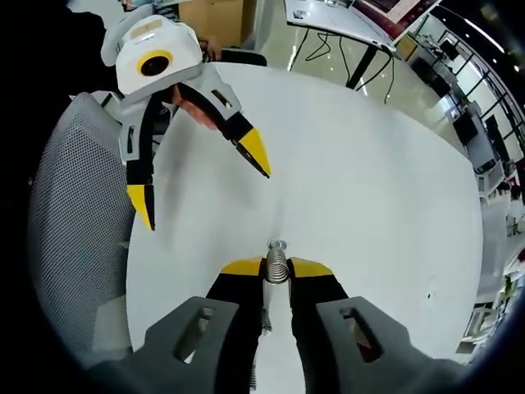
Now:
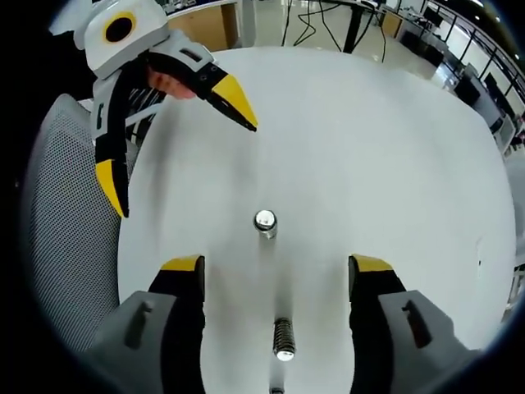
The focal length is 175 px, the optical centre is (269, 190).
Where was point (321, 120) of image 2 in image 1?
[314, 162]
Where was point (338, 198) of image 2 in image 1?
[314, 231]
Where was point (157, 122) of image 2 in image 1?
[171, 131]
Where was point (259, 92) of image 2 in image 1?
[268, 124]
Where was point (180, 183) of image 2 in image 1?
[193, 199]
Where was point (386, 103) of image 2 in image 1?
[376, 150]
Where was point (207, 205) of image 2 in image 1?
[215, 222]
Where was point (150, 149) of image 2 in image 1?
[165, 158]
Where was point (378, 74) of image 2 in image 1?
[377, 117]
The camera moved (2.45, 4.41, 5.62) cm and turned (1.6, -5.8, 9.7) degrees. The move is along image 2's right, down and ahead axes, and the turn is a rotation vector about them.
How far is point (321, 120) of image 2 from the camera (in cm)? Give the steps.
Match in image 1: (314, 162)
Lens distortion: too large to triangulate
Estimated depth ≈ 22.1 cm
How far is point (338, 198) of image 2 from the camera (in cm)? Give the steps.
Match in image 1: (314, 231)
Lens distortion: small
Corrected for the turn = (314, 231) rotated by (-1.6, 5.8, -9.7) degrees = (341, 228)
Shift in y = 228 - 198 = 30 px
Pixels from centre = 228 - 190 = 38 px
Depth = (focal length * move down - pixels from centre * move ahead) / shift = (175 * 4.41 - 38 * 5.62) / 30 = (771.75 - 213.56) / 30 = 558.19 / 30 = 18.6 cm
